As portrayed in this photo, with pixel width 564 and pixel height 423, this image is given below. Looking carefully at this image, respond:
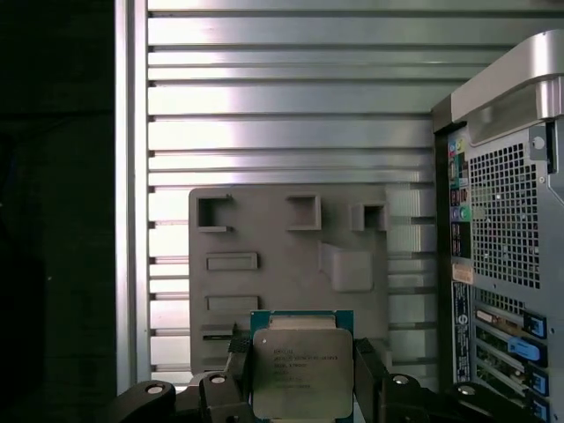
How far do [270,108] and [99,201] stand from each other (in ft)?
3.390

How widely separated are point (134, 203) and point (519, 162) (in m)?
0.372

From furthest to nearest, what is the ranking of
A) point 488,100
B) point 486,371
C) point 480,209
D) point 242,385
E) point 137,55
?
point 137,55, point 486,371, point 480,209, point 488,100, point 242,385

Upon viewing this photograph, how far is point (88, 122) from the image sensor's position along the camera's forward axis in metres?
1.221

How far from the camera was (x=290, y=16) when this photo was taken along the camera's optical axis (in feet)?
1.309

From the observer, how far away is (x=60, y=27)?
48.25 inches

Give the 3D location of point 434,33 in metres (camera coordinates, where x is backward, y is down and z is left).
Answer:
(-0.401, -0.210, -0.178)

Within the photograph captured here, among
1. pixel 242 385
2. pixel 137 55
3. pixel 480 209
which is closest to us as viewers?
pixel 242 385

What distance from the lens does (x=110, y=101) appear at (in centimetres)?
122.4

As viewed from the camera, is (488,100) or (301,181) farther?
(301,181)

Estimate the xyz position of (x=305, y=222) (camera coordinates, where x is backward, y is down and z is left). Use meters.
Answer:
(-0.387, 0.008, -0.028)

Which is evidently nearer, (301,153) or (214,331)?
(214,331)

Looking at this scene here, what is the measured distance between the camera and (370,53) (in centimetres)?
40.0

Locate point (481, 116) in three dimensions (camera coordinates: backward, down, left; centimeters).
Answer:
(-32.0, -9.1, -18.6)

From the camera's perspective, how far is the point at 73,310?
1204mm

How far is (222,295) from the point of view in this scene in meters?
0.382

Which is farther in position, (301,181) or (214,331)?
(301,181)

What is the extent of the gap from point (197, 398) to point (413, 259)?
1.111 feet

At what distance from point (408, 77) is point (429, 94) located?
3.2 centimetres

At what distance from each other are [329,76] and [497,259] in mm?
257

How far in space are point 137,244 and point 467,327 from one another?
1.230 feet

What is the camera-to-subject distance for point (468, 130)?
0.342 meters

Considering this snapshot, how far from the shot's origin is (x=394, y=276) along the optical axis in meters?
0.395
